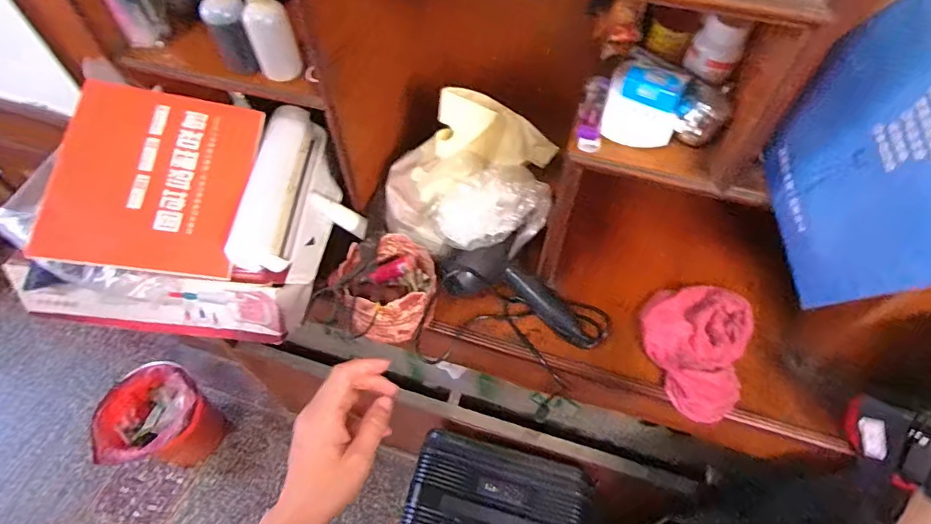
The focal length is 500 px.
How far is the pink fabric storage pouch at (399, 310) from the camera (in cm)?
67.5
